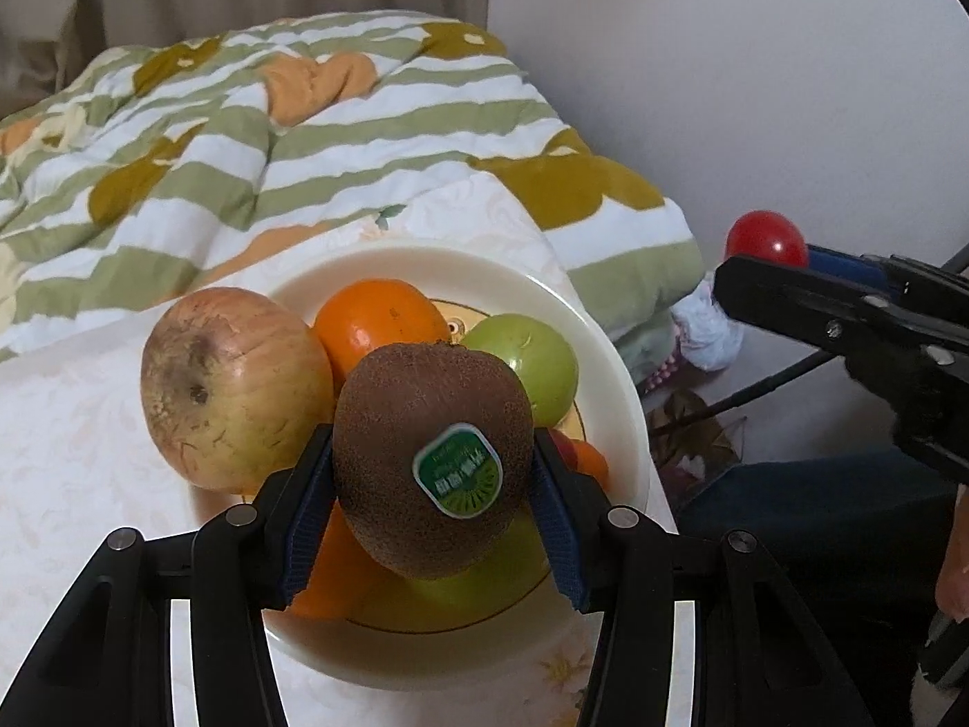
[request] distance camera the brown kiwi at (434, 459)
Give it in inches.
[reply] 3.4 in
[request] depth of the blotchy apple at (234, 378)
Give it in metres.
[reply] 0.112 m
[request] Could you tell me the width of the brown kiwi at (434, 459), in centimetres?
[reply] 4.7 cm
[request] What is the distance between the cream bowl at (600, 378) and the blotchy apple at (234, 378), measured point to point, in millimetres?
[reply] 154 mm
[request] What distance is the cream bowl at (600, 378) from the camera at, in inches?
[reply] 7.3 in
